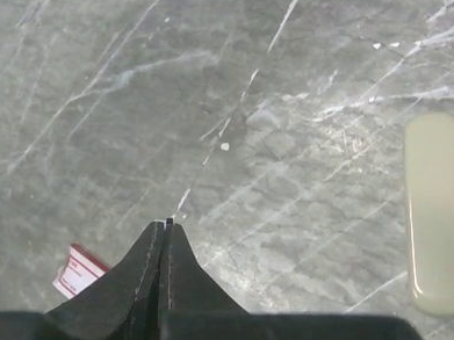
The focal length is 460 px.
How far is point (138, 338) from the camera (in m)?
0.04
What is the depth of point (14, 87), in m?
0.48
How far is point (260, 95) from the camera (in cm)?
33.1
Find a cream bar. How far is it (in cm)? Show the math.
Pixel: (438, 212)
Edges: (431, 112), (443, 315)
Apparent size = sqrt((443 - 431)^2 + (315 - 112)^2) = 203 px
Real size ≈ 10.2 cm
Depth = focal length * real size / apparent size = 460 * 10.2 / 203 = 23.1 cm
